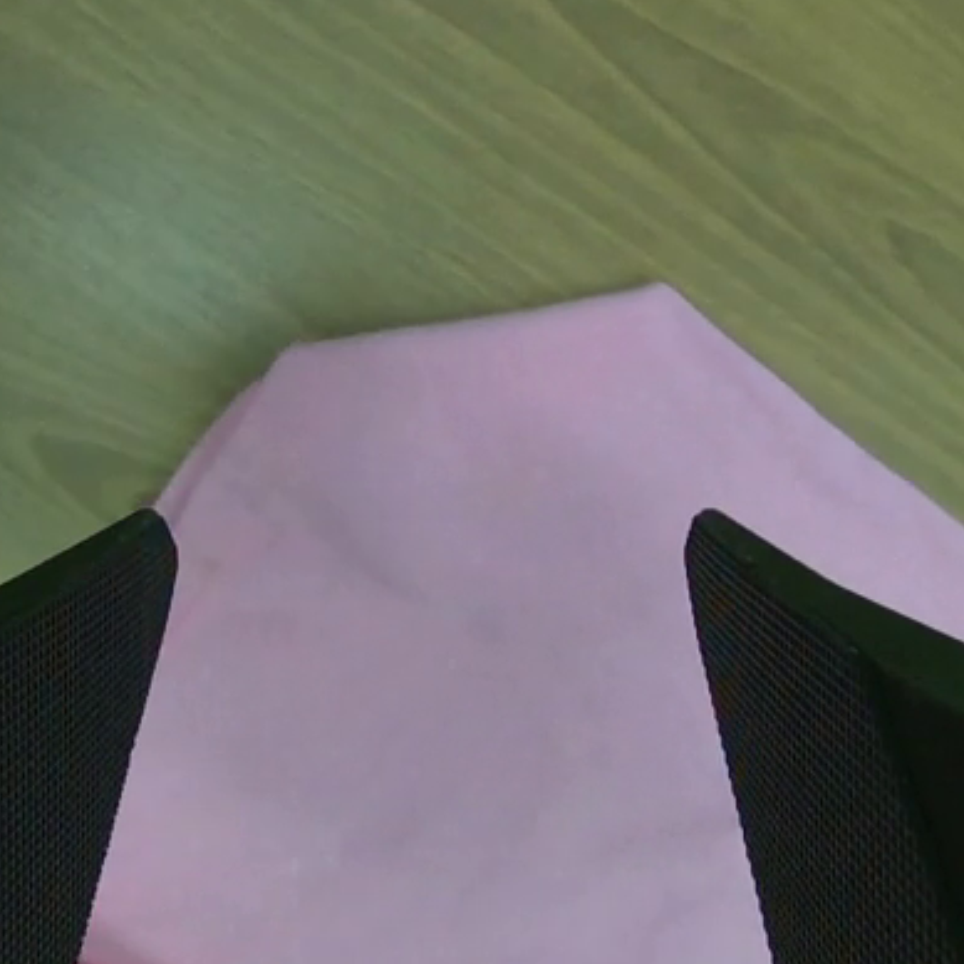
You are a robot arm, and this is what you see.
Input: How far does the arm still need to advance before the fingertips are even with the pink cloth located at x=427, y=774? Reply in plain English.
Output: 0.009 metres or so.
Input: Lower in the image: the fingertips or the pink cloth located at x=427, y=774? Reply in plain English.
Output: The pink cloth located at x=427, y=774 is lower in the image.
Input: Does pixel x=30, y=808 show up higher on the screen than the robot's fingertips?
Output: No.
